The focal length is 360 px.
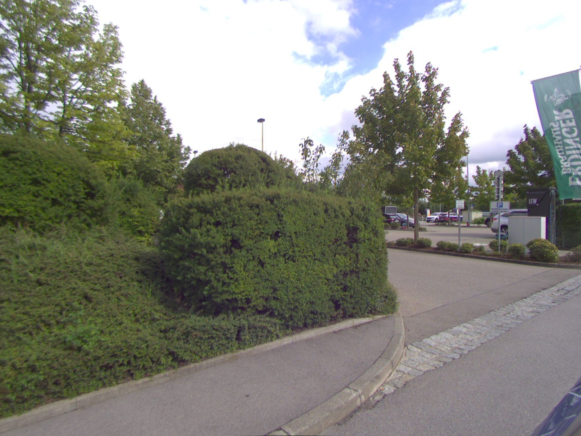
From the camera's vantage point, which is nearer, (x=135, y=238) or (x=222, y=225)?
(x=222, y=225)

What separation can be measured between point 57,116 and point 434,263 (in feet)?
39.6

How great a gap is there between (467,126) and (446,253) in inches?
265

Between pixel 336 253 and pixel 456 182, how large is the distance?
42667mm

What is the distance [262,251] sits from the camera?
354cm

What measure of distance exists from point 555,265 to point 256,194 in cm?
1064

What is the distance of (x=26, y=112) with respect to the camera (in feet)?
36.2

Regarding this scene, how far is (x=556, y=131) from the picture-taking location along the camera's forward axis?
13.2 metres

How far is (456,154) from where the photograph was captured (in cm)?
1492

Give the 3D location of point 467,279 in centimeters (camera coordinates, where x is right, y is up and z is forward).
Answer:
(397, -133, 812)

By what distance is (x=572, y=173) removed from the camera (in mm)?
12953

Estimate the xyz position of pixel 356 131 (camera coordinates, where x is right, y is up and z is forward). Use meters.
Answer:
(1.06, 1.33, 5.77)

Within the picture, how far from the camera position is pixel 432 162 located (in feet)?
46.4

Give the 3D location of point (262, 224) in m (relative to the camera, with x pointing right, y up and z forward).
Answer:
(-0.28, -0.06, 3.61)

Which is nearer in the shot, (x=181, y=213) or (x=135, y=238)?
(x=181, y=213)

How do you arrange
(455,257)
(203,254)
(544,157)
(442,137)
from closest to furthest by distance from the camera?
(203,254), (455,257), (442,137), (544,157)

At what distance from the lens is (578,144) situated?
12949 millimetres

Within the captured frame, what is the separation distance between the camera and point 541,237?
37.4 feet

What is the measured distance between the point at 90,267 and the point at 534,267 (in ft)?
35.6

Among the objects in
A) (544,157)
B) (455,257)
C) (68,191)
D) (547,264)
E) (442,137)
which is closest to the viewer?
(68,191)

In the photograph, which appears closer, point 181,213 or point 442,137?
point 181,213

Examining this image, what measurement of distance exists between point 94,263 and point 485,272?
881cm

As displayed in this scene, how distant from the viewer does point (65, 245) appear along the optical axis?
12.4 ft
